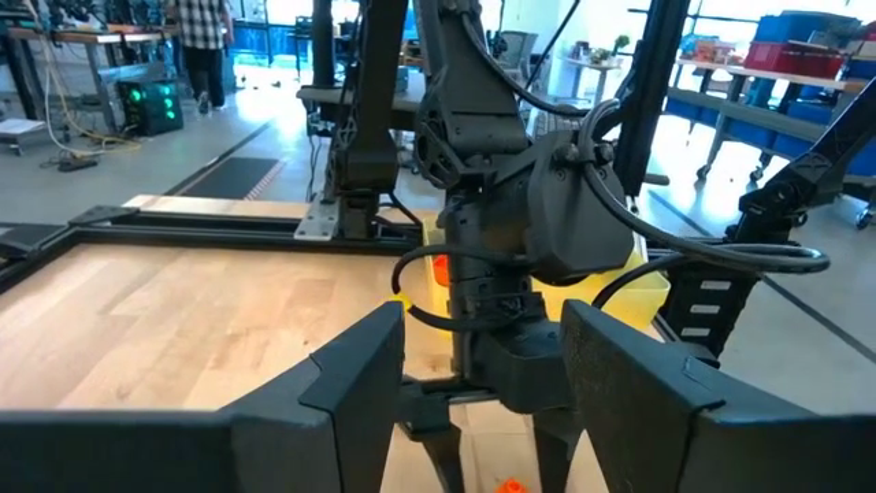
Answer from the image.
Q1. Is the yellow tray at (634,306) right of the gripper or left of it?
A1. From what I can see, right.

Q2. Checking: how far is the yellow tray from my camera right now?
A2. Its depth is about 45.9 cm.

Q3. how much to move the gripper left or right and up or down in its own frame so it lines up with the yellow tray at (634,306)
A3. You'd move 18.9 cm to the right and 15.6 cm down.

